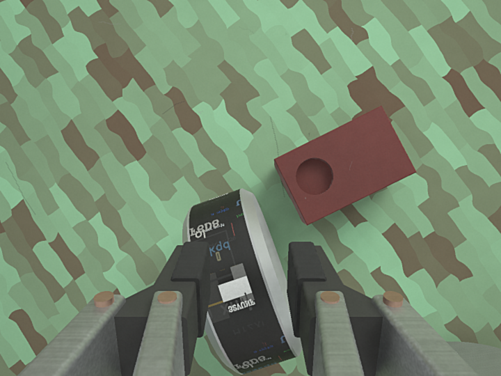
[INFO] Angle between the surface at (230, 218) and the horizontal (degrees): 43
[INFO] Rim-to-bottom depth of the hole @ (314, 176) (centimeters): 0.5
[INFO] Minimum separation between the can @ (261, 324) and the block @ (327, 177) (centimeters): 1.7
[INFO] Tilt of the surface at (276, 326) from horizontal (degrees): 21
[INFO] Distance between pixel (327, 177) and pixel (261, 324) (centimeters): 8.5
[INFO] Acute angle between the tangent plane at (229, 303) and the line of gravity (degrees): 90
